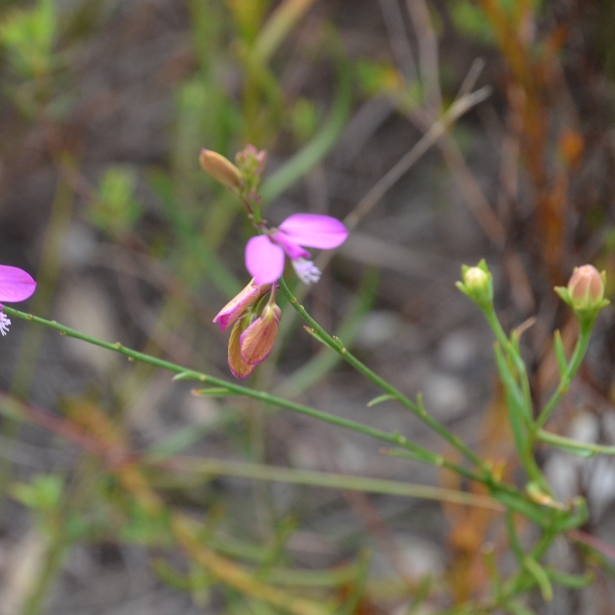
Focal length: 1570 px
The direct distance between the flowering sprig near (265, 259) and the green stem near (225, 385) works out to 0.8 inches.
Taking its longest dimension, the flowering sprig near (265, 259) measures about 1.0 inches.
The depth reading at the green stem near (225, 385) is 7.3 inches.
